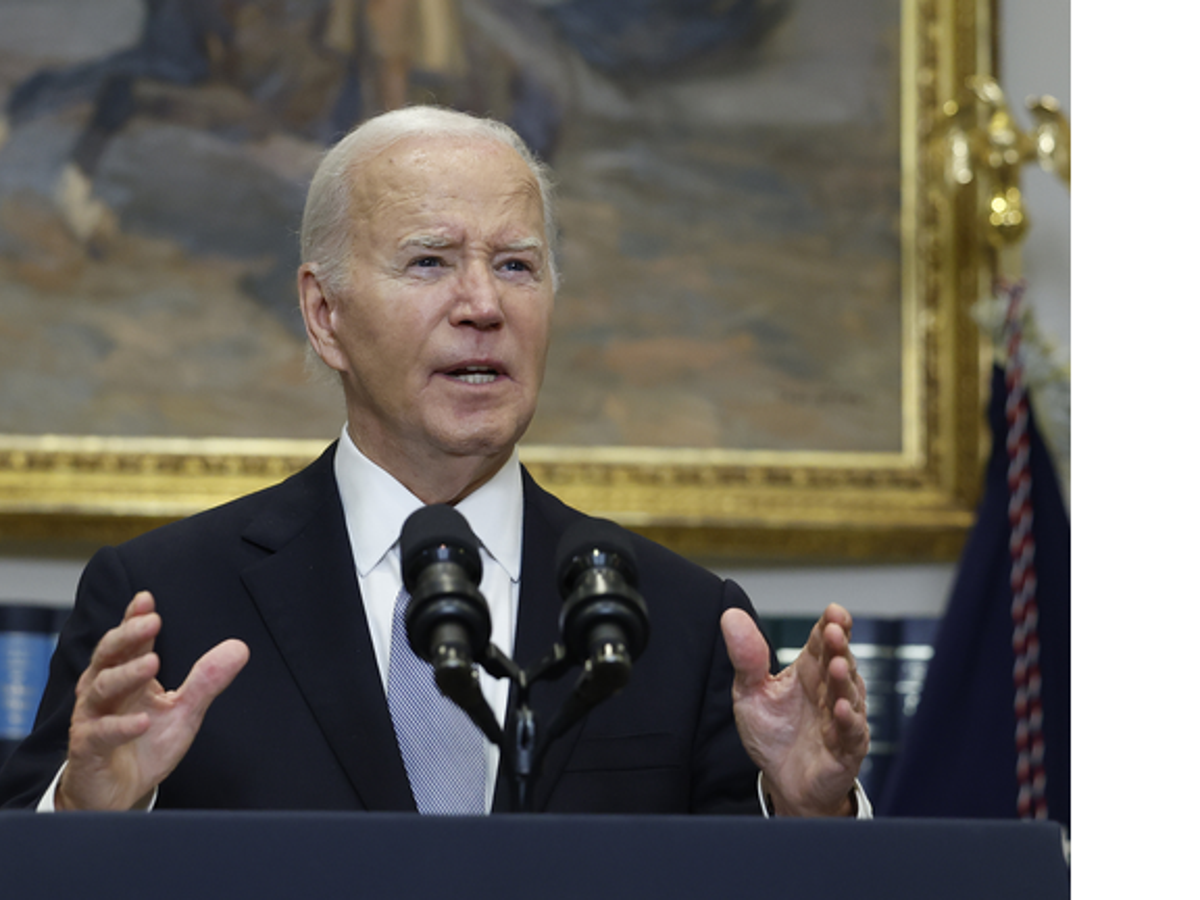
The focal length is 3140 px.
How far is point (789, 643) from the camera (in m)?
6.949
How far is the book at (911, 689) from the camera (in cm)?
706.6
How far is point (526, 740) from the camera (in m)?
2.650
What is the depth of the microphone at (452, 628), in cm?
260.0
